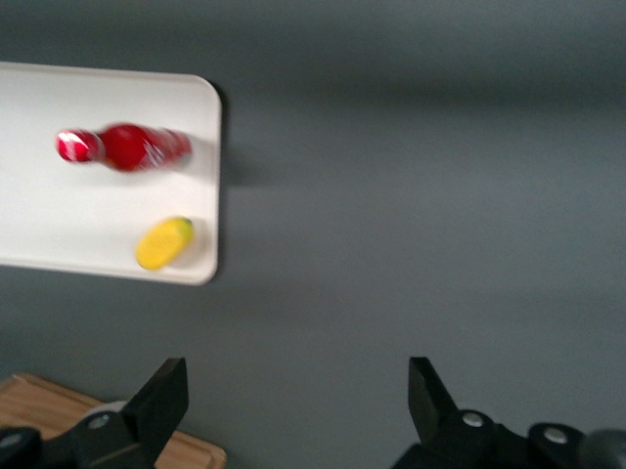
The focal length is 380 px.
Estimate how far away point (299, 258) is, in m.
0.499
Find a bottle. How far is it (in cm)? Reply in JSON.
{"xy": [127, 147], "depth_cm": 34.2}
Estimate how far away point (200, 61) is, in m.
0.459
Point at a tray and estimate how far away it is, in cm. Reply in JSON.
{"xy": [72, 217], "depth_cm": 50.5}
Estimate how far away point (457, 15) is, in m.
0.435
